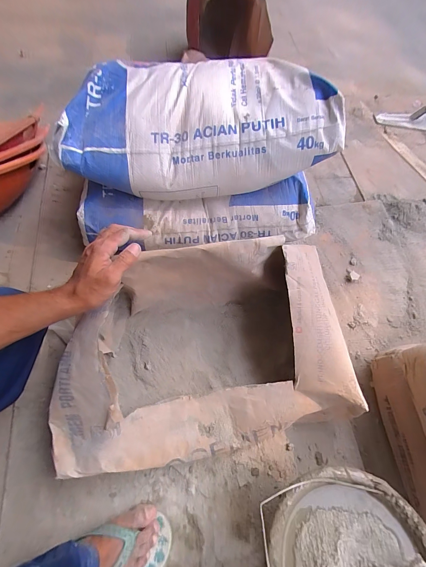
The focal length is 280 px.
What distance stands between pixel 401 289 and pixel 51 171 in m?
1.079

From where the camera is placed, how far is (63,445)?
469 millimetres

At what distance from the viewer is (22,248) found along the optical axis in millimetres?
741

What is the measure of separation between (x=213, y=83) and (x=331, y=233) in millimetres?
506

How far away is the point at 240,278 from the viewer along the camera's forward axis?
0.611 m

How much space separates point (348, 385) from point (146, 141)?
0.599 meters

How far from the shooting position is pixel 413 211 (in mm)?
863

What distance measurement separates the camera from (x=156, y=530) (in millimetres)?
503

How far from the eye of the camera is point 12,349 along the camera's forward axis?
417 mm

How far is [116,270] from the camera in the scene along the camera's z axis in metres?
0.398

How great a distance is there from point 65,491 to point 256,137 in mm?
779

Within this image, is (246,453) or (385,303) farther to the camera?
(385,303)

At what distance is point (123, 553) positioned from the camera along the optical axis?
0.467 meters

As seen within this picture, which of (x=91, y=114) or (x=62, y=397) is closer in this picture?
(x=62, y=397)

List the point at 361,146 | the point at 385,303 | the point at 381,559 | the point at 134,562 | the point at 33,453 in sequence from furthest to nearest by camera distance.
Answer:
the point at 361,146
the point at 385,303
the point at 33,453
the point at 134,562
the point at 381,559

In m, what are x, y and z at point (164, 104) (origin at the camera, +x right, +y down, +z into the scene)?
(-0.099, -0.366, 0.572)

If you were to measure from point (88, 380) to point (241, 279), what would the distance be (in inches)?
13.93

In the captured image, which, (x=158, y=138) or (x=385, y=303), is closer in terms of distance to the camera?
(x=158, y=138)

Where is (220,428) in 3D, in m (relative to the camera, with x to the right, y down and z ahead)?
(0.014, 0.281, 0.543)

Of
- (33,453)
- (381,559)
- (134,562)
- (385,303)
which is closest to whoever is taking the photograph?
(381,559)

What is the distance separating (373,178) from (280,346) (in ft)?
2.260

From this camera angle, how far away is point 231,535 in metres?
0.519

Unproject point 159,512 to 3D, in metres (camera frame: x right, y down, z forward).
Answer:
(-0.099, 0.424, 0.521)
